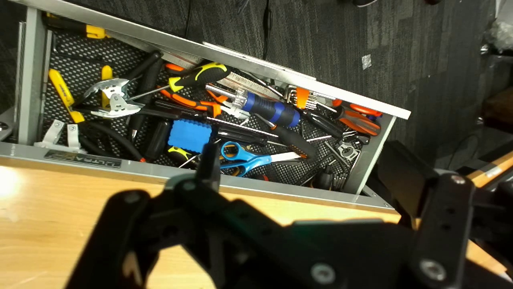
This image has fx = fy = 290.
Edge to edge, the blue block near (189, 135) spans 57 millimetres.
